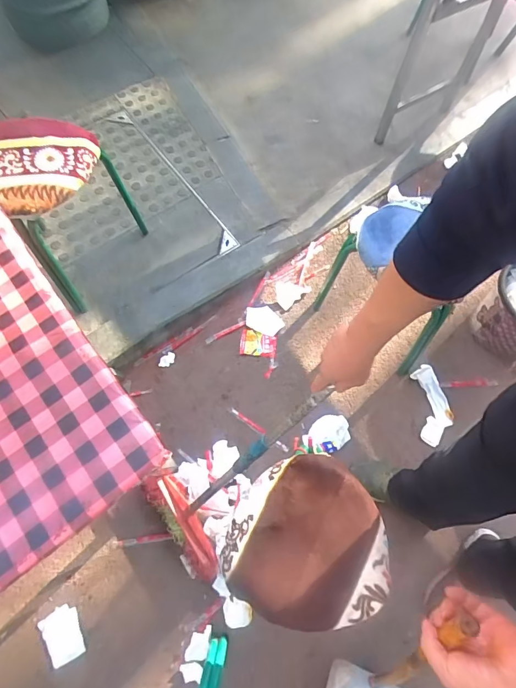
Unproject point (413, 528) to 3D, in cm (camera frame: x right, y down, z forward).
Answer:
(44.1, 52.2, 114.2)

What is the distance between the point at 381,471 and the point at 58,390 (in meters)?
0.932

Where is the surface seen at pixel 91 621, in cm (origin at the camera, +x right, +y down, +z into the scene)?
(-43.8, 72.6, 105.6)

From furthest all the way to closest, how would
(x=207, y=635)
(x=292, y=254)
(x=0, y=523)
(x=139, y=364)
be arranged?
(x=292, y=254), (x=139, y=364), (x=207, y=635), (x=0, y=523)

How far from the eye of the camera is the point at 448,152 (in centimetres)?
161.0

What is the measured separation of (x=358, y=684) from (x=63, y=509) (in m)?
0.858

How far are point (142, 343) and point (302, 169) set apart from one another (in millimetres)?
901

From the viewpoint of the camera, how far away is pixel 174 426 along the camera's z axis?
1218mm

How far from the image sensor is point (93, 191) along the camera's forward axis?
1.426 meters

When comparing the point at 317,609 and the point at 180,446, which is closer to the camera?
the point at 317,609

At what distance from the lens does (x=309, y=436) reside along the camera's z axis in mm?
1212

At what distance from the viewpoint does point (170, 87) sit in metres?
1.616

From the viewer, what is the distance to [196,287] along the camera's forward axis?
1.335m

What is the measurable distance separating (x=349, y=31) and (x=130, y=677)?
95.12 inches

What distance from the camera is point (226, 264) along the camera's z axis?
137.6cm

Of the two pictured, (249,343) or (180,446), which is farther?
(249,343)

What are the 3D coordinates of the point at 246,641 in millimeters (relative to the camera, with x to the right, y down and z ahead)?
(-31, 772, 1046)

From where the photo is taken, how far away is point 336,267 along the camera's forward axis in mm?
1179

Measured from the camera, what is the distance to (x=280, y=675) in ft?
3.359

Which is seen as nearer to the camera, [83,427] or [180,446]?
[83,427]

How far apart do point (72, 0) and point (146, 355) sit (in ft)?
4.057

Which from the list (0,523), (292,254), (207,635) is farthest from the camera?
(292,254)

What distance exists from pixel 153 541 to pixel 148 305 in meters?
0.704
